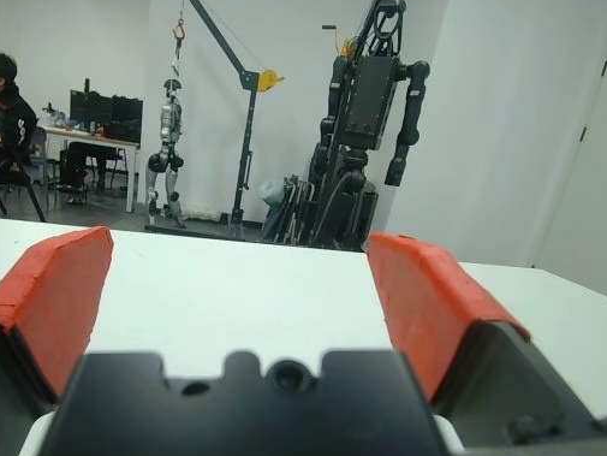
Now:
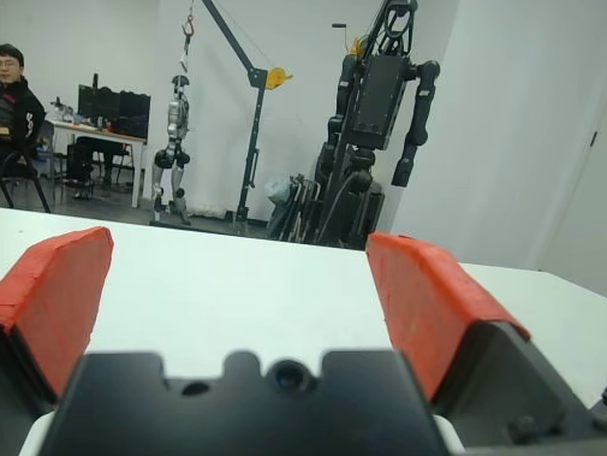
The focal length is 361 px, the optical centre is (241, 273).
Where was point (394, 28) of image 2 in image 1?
[384, 29]
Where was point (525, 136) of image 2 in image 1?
[516, 133]
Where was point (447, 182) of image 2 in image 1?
[440, 180]
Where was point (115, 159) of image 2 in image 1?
[109, 164]
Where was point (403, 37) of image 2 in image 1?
[392, 38]
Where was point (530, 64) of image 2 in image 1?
[519, 62]
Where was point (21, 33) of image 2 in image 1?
[11, 39]
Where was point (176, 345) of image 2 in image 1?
[175, 346]
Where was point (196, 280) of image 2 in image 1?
[193, 285]
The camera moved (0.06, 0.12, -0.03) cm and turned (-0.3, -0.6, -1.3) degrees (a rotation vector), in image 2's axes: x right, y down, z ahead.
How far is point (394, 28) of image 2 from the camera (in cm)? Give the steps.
In image 1: (384, 29)
Lens distortion: small
Without the rotation = (384, 29) rotated by (0.3, 0.6, 1.3) degrees = (394, 29)
Shift in y = 29 − 28 = 1 px, too small to triangulate
Depth by eye ≈ 145.7 cm
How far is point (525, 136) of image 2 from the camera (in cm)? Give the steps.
In image 1: (516, 133)
Lens distortion: small
Without the rotation = (516, 133) rotated by (0.3, 0.6, 1.3) degrees = (526, 136)
Shift in x = 526 − 525 = 1 px, too small to triangulate
Depth by eye ≈ 255.6 cm
